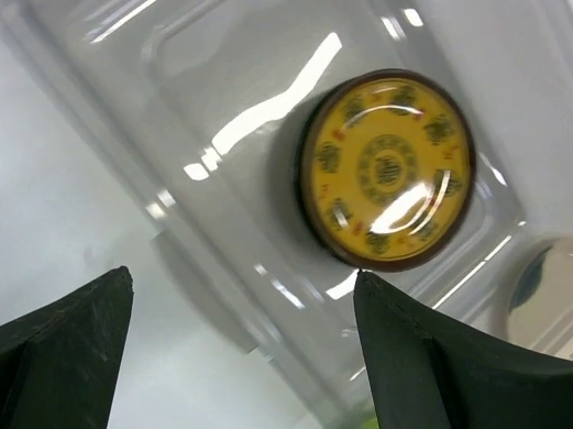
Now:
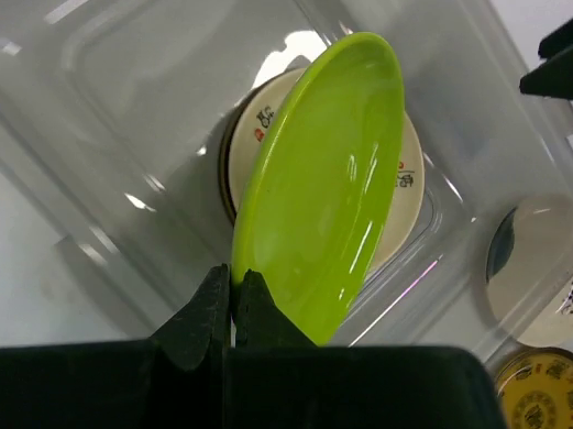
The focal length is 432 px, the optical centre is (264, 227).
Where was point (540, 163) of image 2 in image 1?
out of view
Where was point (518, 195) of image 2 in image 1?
[556, 235]
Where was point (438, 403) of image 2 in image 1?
on the gripper
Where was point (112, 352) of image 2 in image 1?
on the gripper
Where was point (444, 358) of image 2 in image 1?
on the gripper
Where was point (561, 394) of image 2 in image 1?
out of view
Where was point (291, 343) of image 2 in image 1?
on the gripper
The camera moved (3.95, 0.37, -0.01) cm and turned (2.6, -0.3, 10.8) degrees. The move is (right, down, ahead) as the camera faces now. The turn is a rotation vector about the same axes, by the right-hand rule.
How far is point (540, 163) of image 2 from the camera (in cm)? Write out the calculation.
In image 1: out of view, so can't triangulate
Estimated depth ≈ 43.2 cm
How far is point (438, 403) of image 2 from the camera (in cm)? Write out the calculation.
In image 1: it moves with the camera, so can't triangulate
Estimated depth ≈ 3.2 cm
